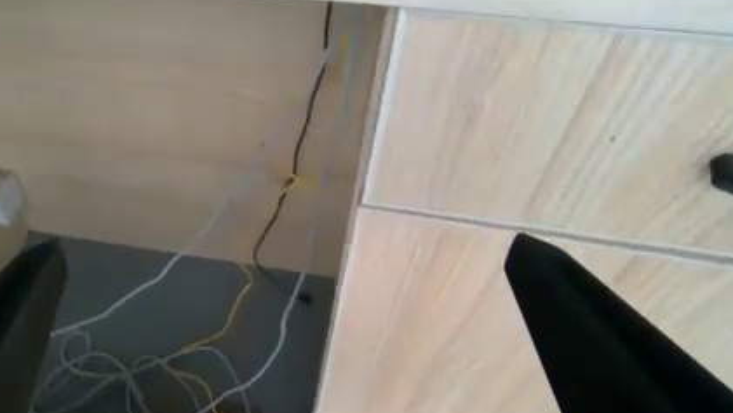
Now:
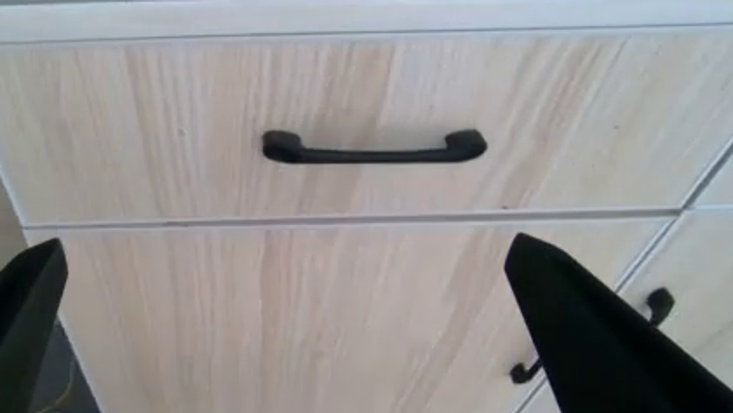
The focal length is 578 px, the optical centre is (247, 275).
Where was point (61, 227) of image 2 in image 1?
[402, 211]
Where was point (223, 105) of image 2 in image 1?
[695, 117]
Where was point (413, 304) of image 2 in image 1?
out of view
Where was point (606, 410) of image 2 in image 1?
on the gripper
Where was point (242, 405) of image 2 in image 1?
[473, 408]
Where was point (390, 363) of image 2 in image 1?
hidden
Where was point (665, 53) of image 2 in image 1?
out of view
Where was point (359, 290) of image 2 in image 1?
[685, 329]
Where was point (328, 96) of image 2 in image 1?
out of view
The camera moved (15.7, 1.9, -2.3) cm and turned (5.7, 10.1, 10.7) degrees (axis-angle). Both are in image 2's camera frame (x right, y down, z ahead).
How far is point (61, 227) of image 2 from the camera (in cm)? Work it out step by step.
Same point in image 1: (402, 211)
Lens distortion: small
With the camera's turn undone = (402, 211) rotated by (-5.7, -10.1, -10.7) degrees = (288, 252)
Shift in x = 288 - 61 = 227 px
Pixels from centre = 288 - 247 = 41 px
Depth = (focal length × move right - pixels from centre × move ahead) / shift = (578 × 15.7 - 41 × (-2.3)) / 227 = (9074.6 - (-94.3)) / 227 = 9168.9 / 227 = 40.4 cm
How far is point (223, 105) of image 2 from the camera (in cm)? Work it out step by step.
Same point in image 1: (695, 117)
Lens distortion: small
With the camera's turn undone = (695, 117) rotated by (-5.7, -10.1, -10.7) degrees = (516, 129)
Shift in x = 516 - 223 = 293 px
Pixels from centre = 516 - 247 = 269 px
Depth = (focal length × move right - pixels from centre × move ahead) / shift = (578 × 15.7 - 269 × (-2.3)) / 293 = (9074.6 - (-618.7)) / 293 = 9693.3 / 293 = 33.1 cm
